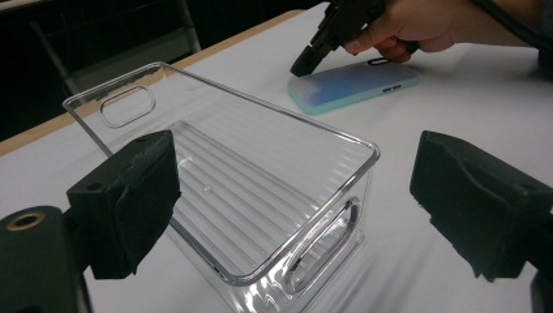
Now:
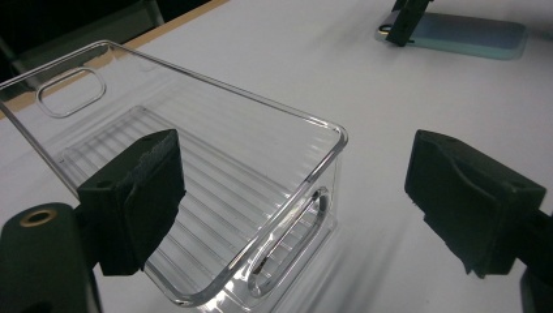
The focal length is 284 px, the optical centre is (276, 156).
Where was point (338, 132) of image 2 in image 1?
[371, 148]
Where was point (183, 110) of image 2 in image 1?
[221, 125]
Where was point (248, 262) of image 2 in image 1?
[288, 255]
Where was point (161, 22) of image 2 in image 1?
[198, 47]
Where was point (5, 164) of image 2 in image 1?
[65, 167]
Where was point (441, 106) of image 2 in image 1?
[470, 132]
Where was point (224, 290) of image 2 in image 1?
[262, 283]
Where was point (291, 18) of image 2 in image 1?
hidden
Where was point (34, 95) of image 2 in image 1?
[97, 107]
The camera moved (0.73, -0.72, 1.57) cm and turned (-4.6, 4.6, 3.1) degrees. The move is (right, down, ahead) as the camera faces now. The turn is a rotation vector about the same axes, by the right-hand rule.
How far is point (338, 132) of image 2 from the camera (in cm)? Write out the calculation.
In image 1: (371, 148)
Lens distortion: small
Without the rotation = (371, 148) rotated by (4.6, -4.6, -3.1) degrees = (346, 121)
Parallax in y = 121 - 132 = -11 px
Pixels from centre = 121 - 156 = -35 px
Depth = (focal length * move down - pixels from centre * move ahead) / parallax = (284 * (-0.72) - (-35) * 1.57) / (-11) = (-204.48 - (-54.95)) / (-11) = -149.53 / (-11) = 13.6 cm
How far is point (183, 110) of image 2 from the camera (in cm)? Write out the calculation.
In image 1: (221, 125)
Lens distortion: small
Without the rotation = (221, 125) rotated by (4.6, -4.6, -3.1) degrees = (194, 105)
Parallax in x = 194 - 183 = 11 px
Pixels from centre = 194 - 276 = -82 px
Depth = (focal length * move right - pixels from centre * move ahead) / parallax = (284 * 0.73 - (-82) * 1.57) / 11 = (207.32 - (-128.74)) / 11 = 336.06 / 11 = 30.6 cm
